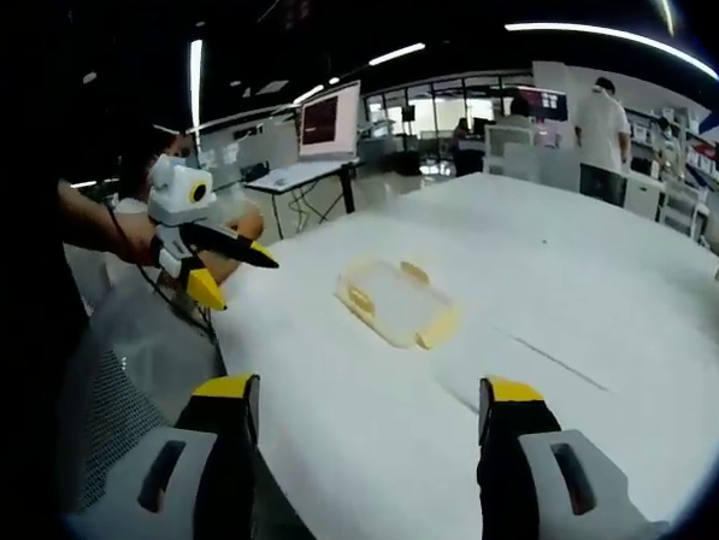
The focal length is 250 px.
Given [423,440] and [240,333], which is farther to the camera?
[240,333]

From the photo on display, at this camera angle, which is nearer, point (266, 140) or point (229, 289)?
point (229, 289)

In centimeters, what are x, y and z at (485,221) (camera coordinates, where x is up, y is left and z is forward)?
(11.8, -30.6, 55.8)

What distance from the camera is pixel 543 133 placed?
87.60 inches

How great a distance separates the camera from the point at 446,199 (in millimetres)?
742

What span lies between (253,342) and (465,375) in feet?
0.890

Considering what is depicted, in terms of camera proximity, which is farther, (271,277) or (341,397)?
(271,277)

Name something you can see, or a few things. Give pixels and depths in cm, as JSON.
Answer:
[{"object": "monitor", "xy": [329, 119], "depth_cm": 71.4}]

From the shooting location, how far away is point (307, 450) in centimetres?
18.9

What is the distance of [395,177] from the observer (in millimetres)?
4510

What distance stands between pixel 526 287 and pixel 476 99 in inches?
211.65

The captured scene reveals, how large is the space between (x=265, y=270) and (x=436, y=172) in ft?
14.952

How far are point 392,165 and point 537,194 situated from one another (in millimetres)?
4381

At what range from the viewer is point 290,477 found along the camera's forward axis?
0.163m

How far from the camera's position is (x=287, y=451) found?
0.188 metres

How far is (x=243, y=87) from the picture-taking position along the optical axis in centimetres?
388.5

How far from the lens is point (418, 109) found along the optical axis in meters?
4.536

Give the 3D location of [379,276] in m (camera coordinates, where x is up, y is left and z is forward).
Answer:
(-0.011, -0.034, 0.418)
